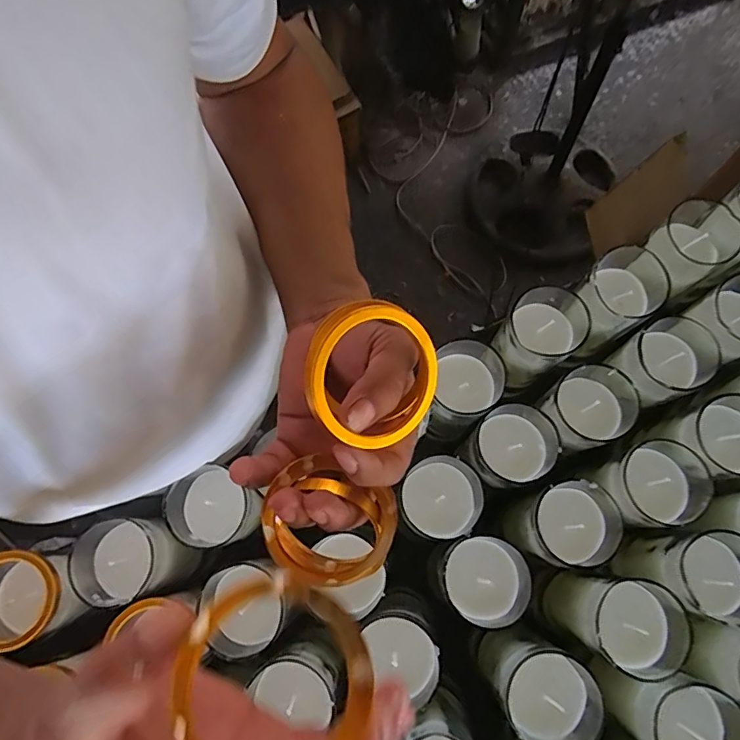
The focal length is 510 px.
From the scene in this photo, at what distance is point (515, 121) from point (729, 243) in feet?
5.10

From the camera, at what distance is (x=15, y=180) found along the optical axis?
183 millimetres

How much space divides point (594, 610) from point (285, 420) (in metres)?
0.31

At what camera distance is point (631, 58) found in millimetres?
2088

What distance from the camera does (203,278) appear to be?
0.942 ft

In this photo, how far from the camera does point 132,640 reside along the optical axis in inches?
7.17

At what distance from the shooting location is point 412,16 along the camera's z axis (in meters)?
1.29

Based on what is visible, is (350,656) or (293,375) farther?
(293,375)

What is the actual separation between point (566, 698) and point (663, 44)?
248.1 cm

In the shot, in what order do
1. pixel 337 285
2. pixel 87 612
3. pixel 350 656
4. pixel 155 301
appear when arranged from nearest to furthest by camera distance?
pixel 350 656 < pixel 155 301 < pixel 337 285 < pixel 87 612

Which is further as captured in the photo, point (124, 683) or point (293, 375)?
point (293, 375)

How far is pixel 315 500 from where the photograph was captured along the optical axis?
0.873 feet

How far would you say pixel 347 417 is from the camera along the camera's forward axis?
0.26 metres

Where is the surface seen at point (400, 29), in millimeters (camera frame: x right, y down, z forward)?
(80, -903, 1368)

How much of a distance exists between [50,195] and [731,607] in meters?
0.55

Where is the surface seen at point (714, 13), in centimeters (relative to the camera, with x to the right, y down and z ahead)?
(142.1, -147.2, 212.6)

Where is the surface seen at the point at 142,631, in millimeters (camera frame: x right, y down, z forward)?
(-81, 94, 184)

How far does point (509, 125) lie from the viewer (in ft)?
5.97

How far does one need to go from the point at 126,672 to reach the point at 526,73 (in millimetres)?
2282

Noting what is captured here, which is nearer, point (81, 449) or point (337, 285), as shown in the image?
point (81, 449)

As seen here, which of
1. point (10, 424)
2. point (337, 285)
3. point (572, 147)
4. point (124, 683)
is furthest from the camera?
point (572, 147)

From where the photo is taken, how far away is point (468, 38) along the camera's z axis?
80.96 inches

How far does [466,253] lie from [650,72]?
1110 millimetres
